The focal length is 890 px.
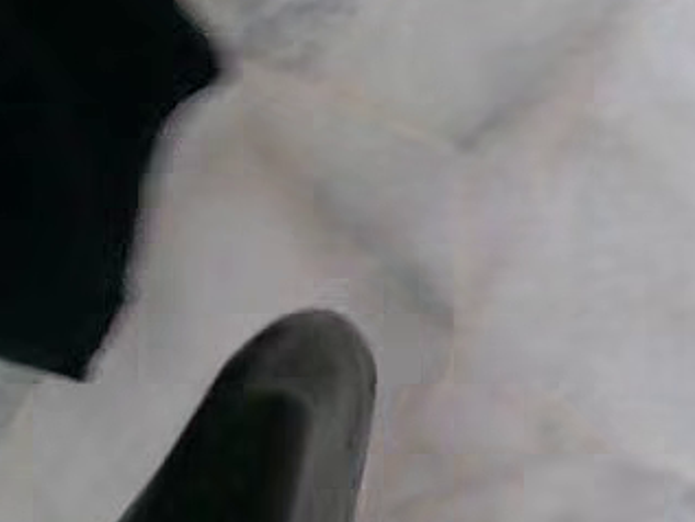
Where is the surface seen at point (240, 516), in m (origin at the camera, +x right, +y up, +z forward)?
(-0.007, -0.018, 0.061)

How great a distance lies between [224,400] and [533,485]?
57.4 cm

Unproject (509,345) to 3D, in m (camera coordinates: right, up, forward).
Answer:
(0.121, -0.062, 0.639)

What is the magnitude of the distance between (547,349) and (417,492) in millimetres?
140

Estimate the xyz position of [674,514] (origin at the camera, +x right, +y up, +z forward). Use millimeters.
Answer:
(228, -175, 580)

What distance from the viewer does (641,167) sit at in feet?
2.121

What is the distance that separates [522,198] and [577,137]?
0.207 ft

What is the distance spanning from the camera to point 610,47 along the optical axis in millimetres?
676

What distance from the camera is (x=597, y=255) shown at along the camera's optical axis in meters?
0.638

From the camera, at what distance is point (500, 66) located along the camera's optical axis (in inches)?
27.35

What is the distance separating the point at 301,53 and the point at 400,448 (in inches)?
13.00

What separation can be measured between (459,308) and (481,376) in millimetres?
54

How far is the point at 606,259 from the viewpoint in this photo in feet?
2.087

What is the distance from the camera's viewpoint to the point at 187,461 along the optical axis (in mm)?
68

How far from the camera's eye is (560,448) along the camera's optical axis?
612 millimetres

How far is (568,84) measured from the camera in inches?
26.65

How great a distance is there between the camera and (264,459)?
66 mm

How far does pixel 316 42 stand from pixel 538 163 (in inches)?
8.30
